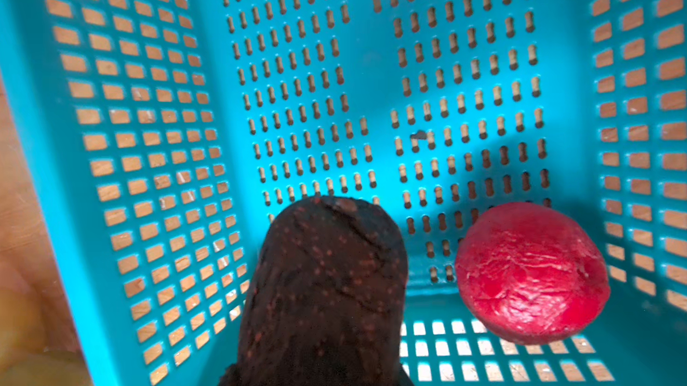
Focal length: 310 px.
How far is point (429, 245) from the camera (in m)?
0.19
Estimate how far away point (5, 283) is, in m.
0.31
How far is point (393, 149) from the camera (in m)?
0.19
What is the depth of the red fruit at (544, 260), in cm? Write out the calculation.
Physical size ≈ 5.7 cm
Opposite edges: (479, 319), (581, 228)
Size in pixels = √((581 - 479)² + (319 - 228)²) = 137 px
Distance = focal length · physical size / size in pixels = 310 · 5.7 / 137 = 12.9 cm
